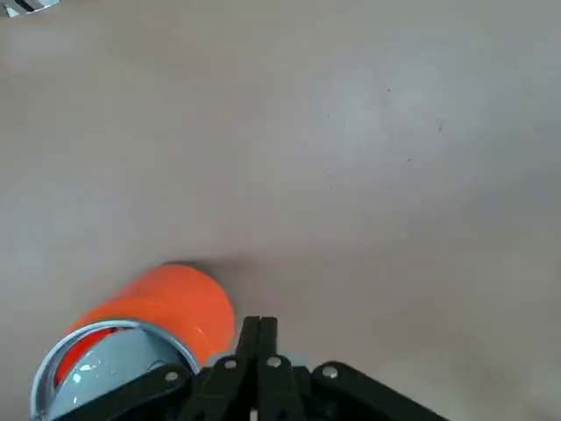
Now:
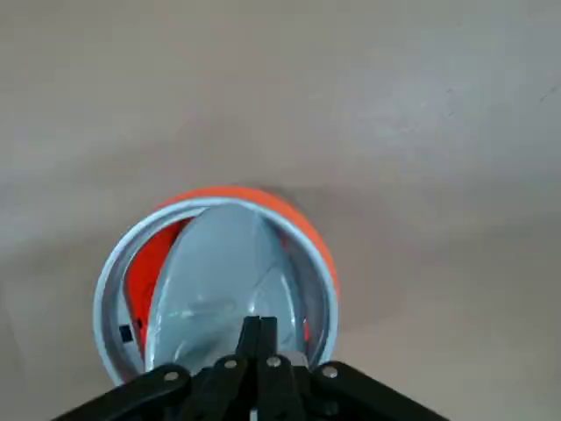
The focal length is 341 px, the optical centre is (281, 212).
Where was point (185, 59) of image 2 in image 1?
[108, 167]
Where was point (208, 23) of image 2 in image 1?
[123, 136]
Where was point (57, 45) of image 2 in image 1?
[1, 165]
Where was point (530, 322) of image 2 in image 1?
[411, 345]
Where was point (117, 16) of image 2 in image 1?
[48, 138]
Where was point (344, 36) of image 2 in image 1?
[234, 136]
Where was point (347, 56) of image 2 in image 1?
[239, 152]
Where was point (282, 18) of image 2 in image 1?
[183, 127]
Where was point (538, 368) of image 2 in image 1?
[422, 380]
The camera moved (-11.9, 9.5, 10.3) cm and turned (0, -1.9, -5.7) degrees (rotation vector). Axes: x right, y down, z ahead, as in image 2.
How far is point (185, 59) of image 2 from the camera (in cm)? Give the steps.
Same point in image 1: (108, 167)
Lens distortion: small
Without the rotation = (108, 167) rotated by (0, 1.9, 5.7) degrees = (127, 152)
Shift in y = 152 - 59 = 93 px
Pixels from centre = 152 - 212 = -60 px
Depth = (focal length * move down - pixels from centre * move ahead) / shift = (341 * 9.5 - (-60) * 10.3) / 93 = (3239.5 - (-618)) / 93 = 3857.5 / 93 = 41.5 cm
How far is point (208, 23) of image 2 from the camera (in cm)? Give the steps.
Same point in image 1: (123, 136)
Lens distortion: small
Without the rotation = (123, 136) rotated by (0, 1.9, 5.7) degrees = (145, 123)
Shift in y = 123 - 23 = 100 px
Pixels from centre = 123 - 212 = -89 px
Depth = (focal length * move down - pixels from centre * move ahead) / shift = (341 * 9.5 - (-89) * 10.3) / 100 = (3239.5 - (-916.7)) / 100 = 4156.2 / 100 = 41.6 cm
